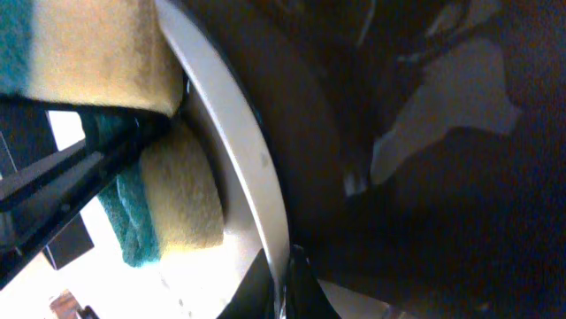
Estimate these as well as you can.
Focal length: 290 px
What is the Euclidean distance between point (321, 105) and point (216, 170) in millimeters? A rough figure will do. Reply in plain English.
Looks like 53mm.
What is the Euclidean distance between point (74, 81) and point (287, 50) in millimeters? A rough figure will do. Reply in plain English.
Looks like 59mm.
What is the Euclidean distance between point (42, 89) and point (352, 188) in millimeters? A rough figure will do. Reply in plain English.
Looks like 87mm.
